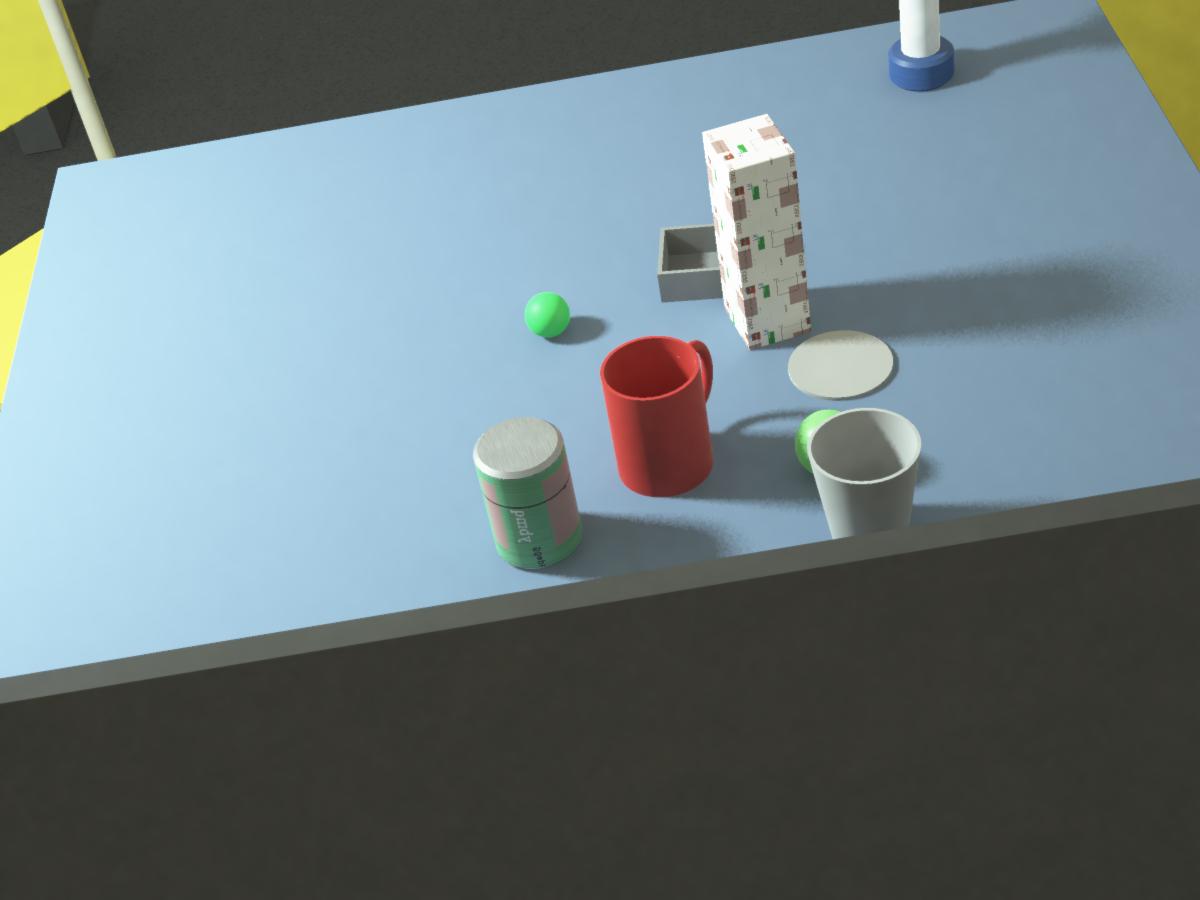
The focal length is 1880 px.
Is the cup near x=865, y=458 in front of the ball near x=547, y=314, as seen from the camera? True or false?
true
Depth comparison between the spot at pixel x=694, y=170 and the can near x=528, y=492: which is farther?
spot at pixel x=694, y=170
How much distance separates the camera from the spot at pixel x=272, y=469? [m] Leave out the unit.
1.70
